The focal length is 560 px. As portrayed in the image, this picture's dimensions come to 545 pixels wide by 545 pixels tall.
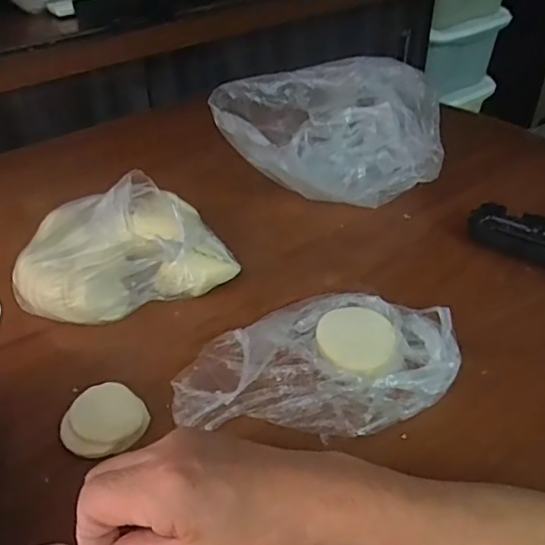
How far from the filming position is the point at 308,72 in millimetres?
588

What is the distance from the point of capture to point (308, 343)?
43.1 centimetres

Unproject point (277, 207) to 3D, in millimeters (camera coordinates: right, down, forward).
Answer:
(5, -75, 649)

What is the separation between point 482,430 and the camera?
393 millimetres

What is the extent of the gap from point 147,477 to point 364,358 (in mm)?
208

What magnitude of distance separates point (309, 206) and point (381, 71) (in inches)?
6.31

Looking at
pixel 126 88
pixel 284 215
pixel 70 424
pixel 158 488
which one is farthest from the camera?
pixel 126 88

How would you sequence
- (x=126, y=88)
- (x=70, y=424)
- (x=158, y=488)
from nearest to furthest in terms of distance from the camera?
1. (x=158, y=488)
2. (x=70, y=424)
3. (x=126, y=88)

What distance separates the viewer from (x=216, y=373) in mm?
413

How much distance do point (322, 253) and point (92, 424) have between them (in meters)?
0.28

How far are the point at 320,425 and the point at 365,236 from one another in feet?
0.84

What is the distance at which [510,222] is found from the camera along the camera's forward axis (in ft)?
1.85

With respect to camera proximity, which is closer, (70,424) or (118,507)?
(118,507)

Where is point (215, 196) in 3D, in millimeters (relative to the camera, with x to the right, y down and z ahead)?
(-71, -95, 698)

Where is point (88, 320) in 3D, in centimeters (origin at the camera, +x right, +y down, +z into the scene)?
(-15.2, 4.0, 46.1)

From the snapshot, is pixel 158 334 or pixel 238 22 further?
pixel 238 22

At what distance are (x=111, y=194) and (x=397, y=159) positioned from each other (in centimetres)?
32.3

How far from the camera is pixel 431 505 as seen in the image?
273 millimetres

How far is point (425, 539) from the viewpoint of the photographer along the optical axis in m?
0.26

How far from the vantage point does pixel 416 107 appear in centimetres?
58.7

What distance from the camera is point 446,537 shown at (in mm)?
263

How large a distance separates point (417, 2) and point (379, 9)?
0.354 ft

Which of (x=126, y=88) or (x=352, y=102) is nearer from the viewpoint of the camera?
(x=352, y=102)
